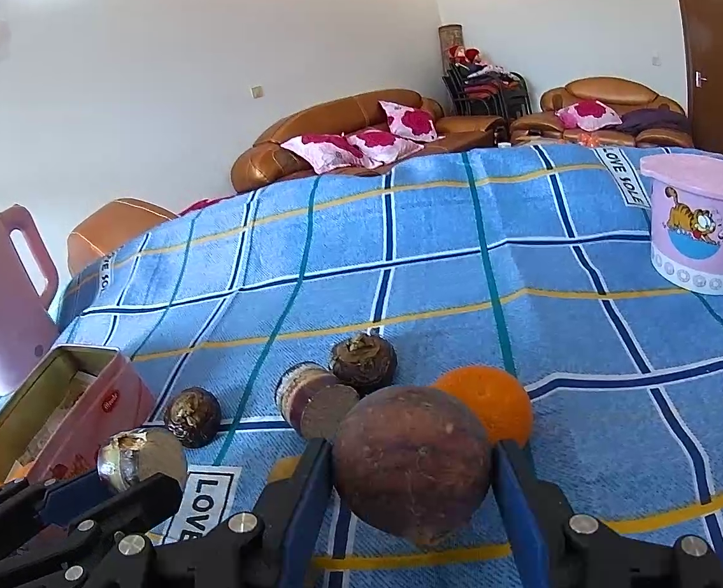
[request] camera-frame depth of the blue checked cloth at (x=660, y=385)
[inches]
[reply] About 5.9 inches.
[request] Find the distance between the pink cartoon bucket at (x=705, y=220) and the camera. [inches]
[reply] About 6.9 inches.
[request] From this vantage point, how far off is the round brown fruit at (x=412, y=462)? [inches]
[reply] About 3.7 inches.
